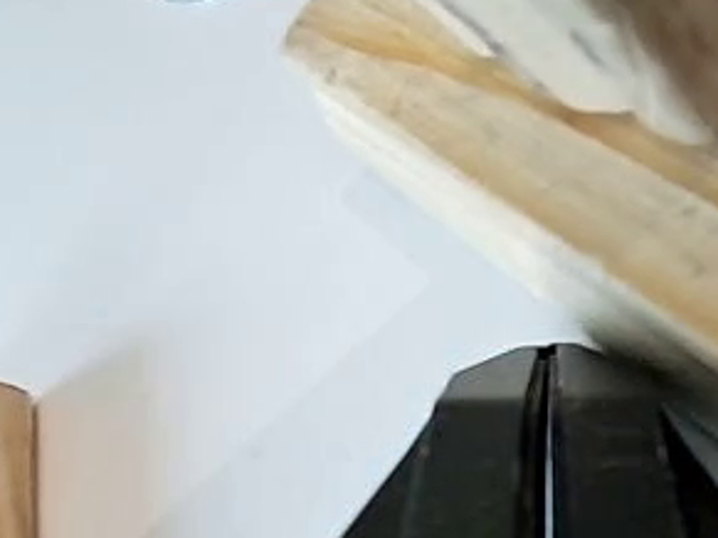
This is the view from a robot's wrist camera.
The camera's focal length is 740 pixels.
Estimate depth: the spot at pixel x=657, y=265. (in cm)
~6.5 cm
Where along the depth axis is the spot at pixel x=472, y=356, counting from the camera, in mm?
~105 mm
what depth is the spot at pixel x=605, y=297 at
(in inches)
~2.9 in
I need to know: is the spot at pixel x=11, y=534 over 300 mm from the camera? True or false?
False
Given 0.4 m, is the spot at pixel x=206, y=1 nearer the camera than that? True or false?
True
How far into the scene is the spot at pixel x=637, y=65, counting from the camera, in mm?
~63 mm
